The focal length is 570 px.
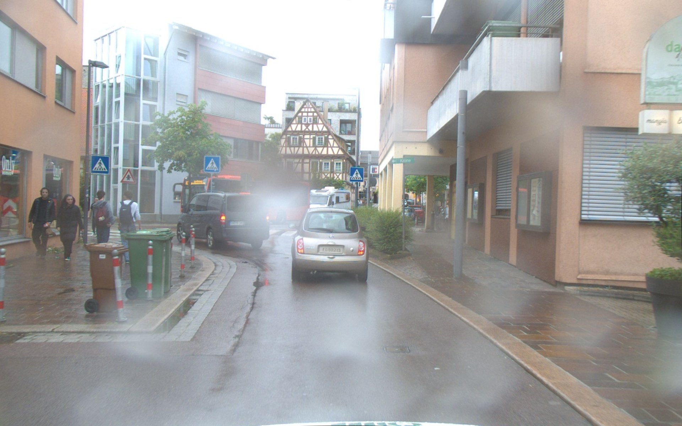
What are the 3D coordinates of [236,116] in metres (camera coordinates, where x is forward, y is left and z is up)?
(44.61, 8.54, 6.90)

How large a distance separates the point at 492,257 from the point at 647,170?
9.39m

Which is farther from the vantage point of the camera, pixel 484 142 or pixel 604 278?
pixel 484 142

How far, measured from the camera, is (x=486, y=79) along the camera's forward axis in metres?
11.4

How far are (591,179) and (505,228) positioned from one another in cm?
454

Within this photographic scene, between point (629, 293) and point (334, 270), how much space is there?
18.3ft

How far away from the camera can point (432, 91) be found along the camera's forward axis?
66.4 ft

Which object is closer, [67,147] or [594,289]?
[594,289]

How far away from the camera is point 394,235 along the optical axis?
1702cm

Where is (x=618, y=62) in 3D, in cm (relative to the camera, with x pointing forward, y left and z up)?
(1102, -522, 269)

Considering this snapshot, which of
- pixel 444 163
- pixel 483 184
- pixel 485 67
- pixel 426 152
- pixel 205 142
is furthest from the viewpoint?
pixel 205 142

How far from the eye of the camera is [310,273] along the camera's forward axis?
1171cm

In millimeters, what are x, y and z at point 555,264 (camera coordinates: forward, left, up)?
(11609, -4217, -1064)

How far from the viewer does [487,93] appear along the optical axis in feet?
38.8

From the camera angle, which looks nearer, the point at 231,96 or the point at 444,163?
the point at 444,163

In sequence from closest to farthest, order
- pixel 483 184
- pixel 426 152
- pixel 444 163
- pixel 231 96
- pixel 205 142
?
1. pixel 483 184
2. pixel 426 152
3. pixel 444 163
4. pixel 205 142
5. pixel 231 96

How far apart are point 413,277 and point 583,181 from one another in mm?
4040

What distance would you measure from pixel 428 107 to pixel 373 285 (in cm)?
1015

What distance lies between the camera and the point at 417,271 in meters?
13.5

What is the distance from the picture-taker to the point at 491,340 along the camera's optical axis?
22.5 ft

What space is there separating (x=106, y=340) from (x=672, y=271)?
284 inches

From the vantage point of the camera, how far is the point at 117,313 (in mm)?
7495

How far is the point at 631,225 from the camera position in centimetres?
1103
